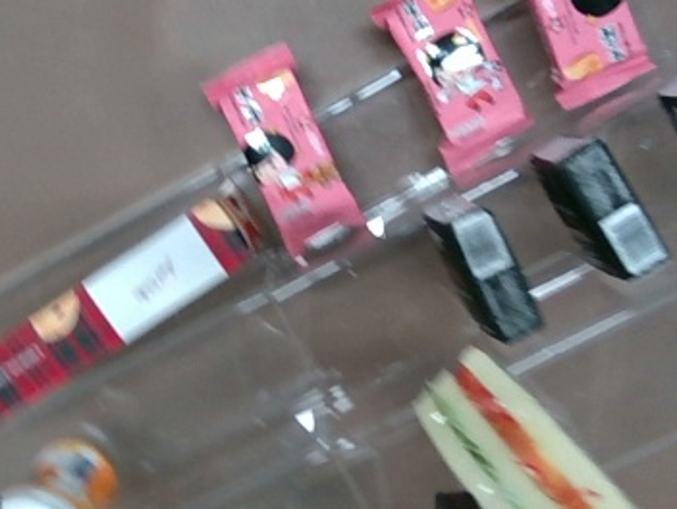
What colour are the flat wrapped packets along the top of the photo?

They are pink.

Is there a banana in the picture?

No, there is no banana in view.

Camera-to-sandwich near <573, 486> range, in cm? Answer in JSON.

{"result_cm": 33.3}

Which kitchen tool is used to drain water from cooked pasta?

A colander is used to drain cooked pasta.

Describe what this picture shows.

Small packaged snacks, dark blocky items and what looks like a sandwich are laid out among clear plastic dividers on a brownish surface.

